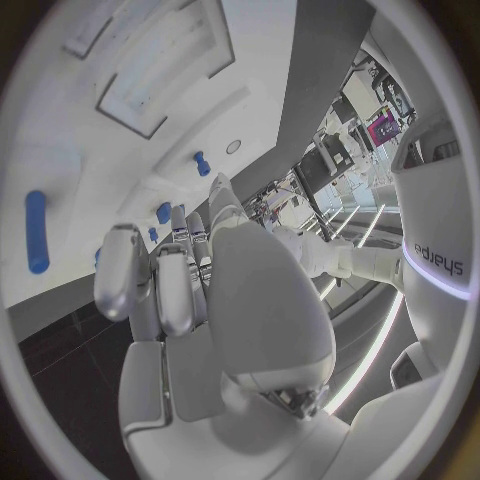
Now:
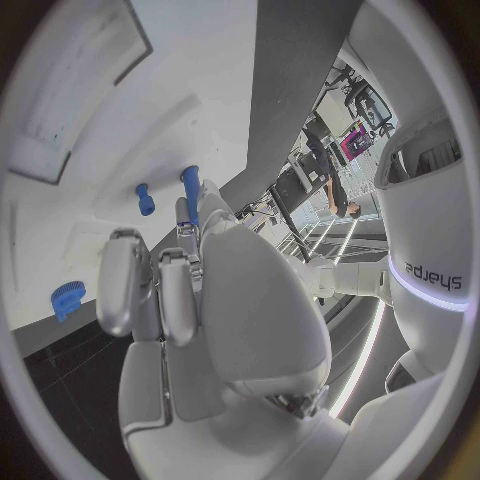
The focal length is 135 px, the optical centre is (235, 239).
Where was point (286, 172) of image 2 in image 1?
[311, 152]
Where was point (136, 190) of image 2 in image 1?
[194, 157]
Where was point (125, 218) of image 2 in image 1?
[179, 180]
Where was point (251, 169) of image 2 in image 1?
[278, 147]
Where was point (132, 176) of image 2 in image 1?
[194, 144]
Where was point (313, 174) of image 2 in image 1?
[338, 156]
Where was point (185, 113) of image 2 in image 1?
[239, 99]
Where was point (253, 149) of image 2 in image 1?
[283, 129]
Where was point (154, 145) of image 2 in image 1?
[214, 121]
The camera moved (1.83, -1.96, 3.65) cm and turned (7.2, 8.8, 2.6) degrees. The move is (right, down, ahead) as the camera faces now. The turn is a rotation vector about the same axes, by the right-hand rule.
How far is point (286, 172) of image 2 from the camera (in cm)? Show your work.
Match in image 1: (311, 152)
Lens distortion: too large to triangulate
Estimated depth ≈ 128.2 cm
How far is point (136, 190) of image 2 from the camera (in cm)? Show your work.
Match in image 1: (194, 157)
Lens distortion: too large to triangulate
Estimated depth ≈ 10.0 cm
